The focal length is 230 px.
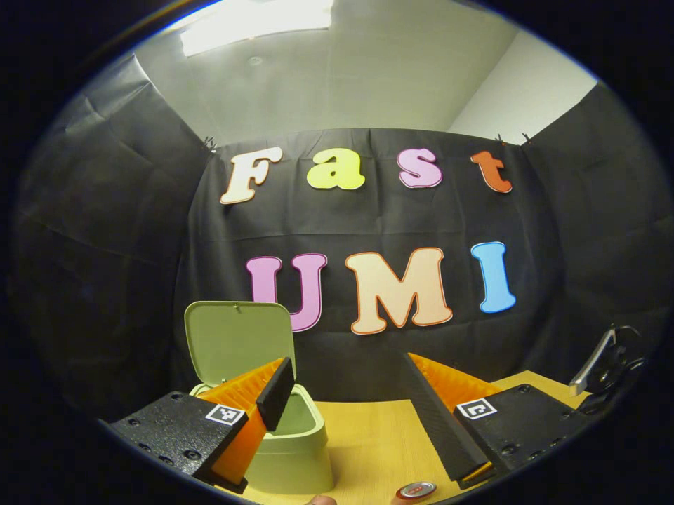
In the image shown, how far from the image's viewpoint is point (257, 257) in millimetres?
763

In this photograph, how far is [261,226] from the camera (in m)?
0.79

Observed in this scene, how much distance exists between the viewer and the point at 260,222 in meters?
0.80

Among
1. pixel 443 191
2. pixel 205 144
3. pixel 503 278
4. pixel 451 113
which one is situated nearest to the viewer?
pixel 503 278

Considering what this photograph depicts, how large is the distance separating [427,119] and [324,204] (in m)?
1.84

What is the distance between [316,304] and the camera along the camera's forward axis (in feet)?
2.28

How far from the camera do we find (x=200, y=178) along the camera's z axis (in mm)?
877

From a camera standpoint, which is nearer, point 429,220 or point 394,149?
point 429,220

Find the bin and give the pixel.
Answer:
(292, 449)

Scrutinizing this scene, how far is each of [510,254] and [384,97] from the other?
1830 mm

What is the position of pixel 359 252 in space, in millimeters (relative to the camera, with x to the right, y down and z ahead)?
(72, -1, 725)

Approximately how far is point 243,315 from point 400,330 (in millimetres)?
495

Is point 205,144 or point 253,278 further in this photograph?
point 205,144

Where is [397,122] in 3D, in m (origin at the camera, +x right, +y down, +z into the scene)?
(0.590, -1.474, 1.822)

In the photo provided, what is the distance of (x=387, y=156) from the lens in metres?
0.82

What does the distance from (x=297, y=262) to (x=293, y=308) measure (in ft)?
0.56

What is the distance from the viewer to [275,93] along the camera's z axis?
1486mm

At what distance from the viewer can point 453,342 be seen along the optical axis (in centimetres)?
60.4
